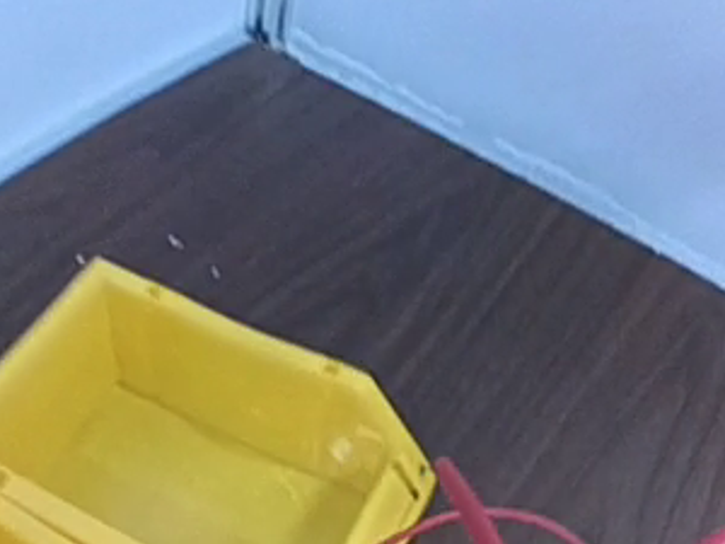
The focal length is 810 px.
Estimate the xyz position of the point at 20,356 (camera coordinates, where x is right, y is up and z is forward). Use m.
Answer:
(-0.144, -0.034, 0.321)

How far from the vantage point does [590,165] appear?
0.610 meters

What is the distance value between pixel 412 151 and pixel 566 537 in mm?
313

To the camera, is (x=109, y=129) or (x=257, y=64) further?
(x=257, y=64)

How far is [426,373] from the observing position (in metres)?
0.445

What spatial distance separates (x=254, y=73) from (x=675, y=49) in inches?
12.66

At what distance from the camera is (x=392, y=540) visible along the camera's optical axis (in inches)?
12.94

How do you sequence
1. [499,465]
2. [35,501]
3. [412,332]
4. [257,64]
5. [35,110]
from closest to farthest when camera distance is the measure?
[35,501], [499,465], [412,332], [35,110], [257,64]

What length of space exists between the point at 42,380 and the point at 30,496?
6.8 centimetres

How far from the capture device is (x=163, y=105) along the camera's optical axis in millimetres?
588

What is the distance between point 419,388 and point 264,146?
223mm

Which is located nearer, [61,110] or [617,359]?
[617,359]

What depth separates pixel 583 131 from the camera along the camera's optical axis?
1.967 feet

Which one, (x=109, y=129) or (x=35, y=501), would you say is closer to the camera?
(x=35, y=501)

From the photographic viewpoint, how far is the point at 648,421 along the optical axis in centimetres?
43.8

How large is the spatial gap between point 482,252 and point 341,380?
0.701 feet

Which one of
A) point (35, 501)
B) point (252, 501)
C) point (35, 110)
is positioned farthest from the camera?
point (35, 110)

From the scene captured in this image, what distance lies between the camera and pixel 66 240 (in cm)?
47.9

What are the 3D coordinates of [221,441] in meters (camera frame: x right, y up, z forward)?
(-0.071, -0.082, 0.393)

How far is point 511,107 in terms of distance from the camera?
0.628m

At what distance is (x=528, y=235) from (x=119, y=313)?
28.7 centimetres

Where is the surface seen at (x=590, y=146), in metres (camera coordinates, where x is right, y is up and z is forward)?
(0.174, 0.097, 0.602)

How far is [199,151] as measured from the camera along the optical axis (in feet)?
1.823
